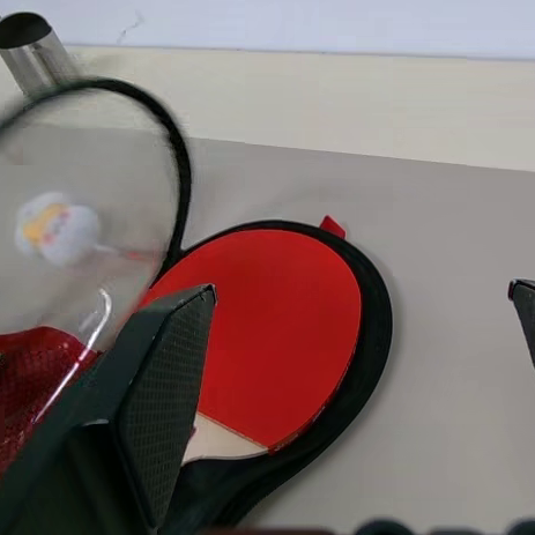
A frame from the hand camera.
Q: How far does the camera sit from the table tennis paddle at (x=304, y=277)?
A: 317 mm.
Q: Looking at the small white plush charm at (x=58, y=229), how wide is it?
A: 68 mm.
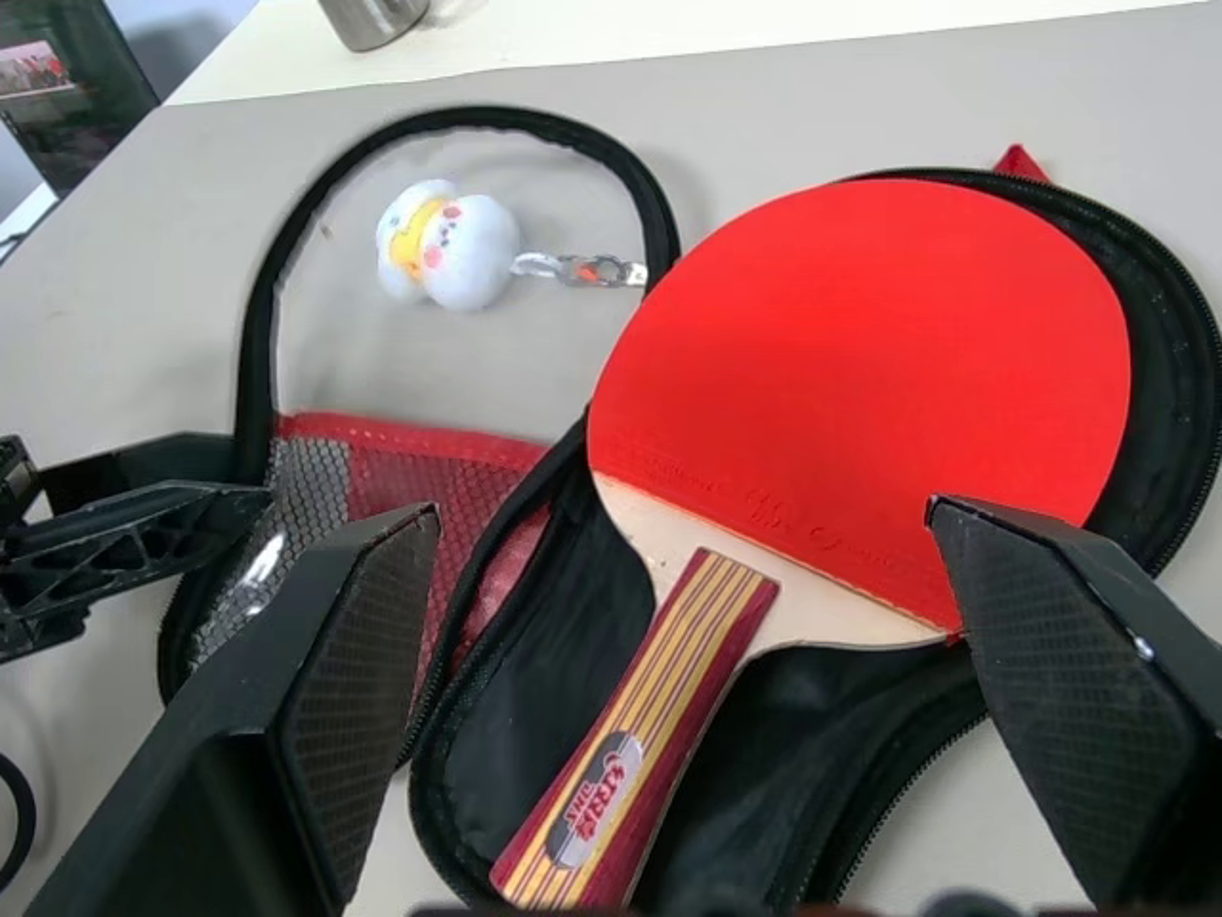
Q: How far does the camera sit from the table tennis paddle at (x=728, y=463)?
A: 236 mm.
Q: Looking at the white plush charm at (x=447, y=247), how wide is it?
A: 62 mm.
